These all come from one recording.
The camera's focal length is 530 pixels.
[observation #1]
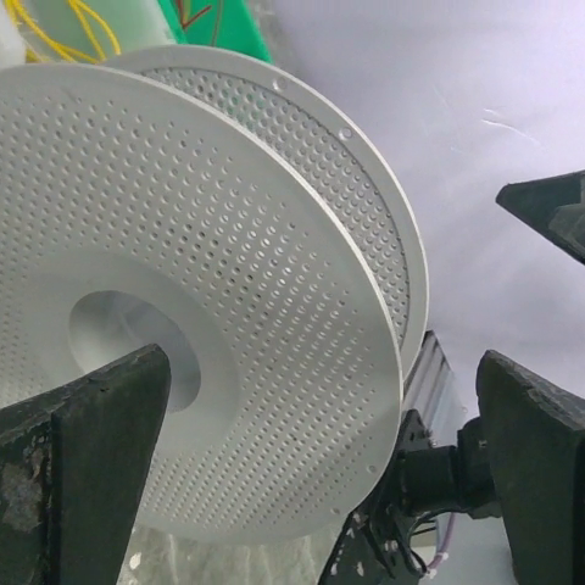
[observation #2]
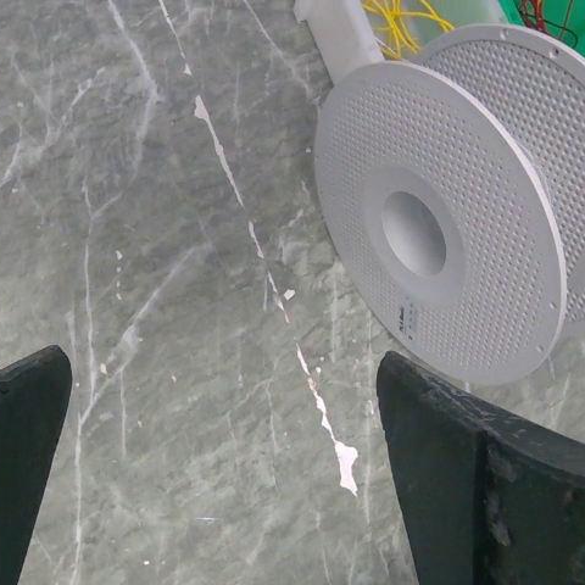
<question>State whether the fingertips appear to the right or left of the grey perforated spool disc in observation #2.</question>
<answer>Left.</answer>
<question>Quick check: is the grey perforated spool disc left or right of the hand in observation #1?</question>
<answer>Left.</answer>
